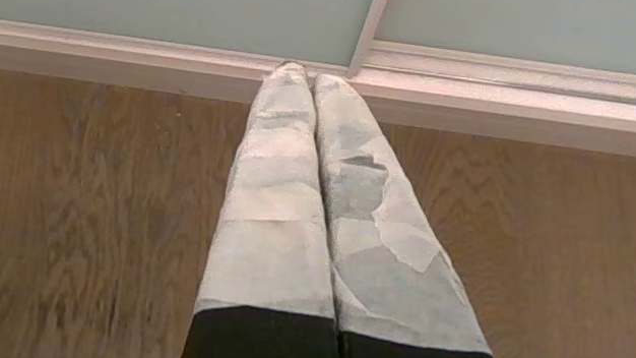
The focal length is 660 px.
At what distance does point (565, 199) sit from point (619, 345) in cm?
17.2

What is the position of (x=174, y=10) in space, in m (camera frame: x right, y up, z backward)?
(-0.155, 0.182, -0.684)

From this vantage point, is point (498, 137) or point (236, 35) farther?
point (498, 137)

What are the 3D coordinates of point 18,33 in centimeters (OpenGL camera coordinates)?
(-35.2, 17.1, -72.7)

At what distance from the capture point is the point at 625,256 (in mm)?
820

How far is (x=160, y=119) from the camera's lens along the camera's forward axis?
0.789 m

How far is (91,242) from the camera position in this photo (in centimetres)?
72.3

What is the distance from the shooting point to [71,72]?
0.780 m

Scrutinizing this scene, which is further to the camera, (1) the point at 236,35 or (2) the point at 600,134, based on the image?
(2) the point at 600,134

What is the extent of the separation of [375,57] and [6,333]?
1.633 ft

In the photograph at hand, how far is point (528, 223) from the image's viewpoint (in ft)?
2.681

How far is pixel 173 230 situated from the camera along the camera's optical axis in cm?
74.3

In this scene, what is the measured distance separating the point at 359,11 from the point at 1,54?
439mm

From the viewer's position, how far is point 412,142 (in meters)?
0.831

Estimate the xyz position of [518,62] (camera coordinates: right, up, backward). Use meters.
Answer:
(0.215, 0.127, -0.723)

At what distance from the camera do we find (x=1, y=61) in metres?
0.765

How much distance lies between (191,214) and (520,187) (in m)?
0.402

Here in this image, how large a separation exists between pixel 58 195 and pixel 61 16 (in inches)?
8.13

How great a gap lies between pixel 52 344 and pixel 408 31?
1.628 ft

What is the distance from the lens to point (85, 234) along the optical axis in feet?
2.376

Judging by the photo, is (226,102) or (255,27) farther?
(226,102)
